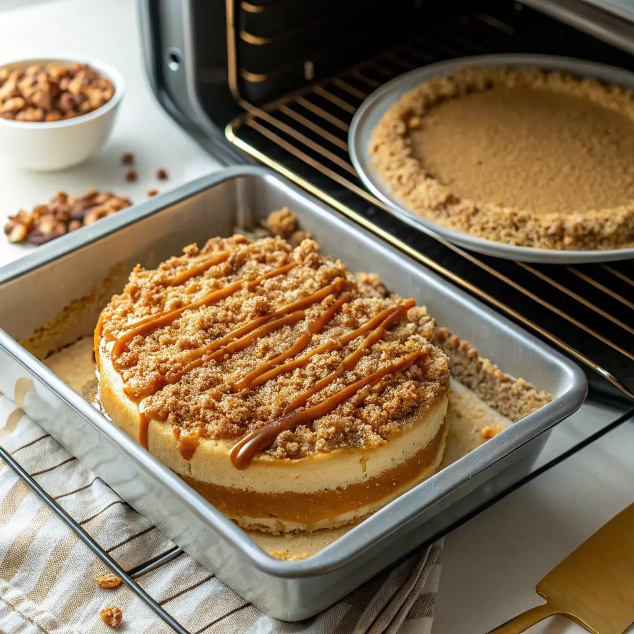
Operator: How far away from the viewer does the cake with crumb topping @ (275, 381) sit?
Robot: roughly 72.0 centimetres
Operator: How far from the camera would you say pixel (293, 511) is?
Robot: roughly 70.0 centimetres
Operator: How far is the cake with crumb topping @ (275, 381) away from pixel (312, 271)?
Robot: roughly 10.3 centimetres
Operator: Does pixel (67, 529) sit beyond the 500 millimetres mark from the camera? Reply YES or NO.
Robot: YES
